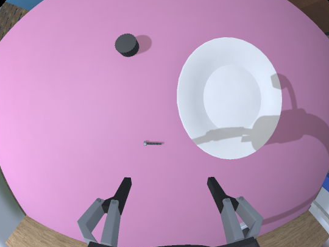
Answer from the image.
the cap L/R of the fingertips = Left
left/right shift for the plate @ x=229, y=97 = Right by 12 centimetres
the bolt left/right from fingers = Left by 3 centimetres
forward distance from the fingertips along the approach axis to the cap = 9 centimetres
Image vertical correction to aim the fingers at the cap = Up
